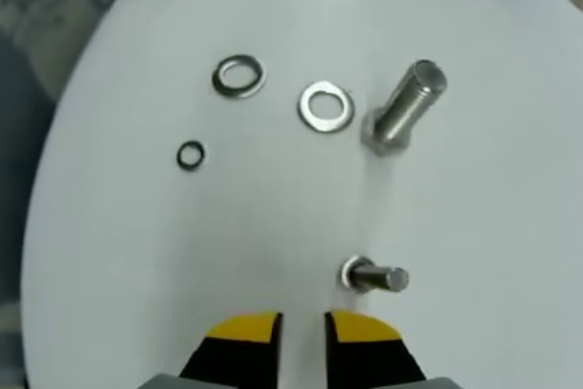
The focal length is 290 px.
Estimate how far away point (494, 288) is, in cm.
15.1
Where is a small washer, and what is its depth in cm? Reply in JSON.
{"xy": [320, 124], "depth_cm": 17.2}
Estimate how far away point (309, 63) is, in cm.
18.7
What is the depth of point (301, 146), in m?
0.170
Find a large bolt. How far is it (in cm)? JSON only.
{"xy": [387, 126], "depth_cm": 15.3}
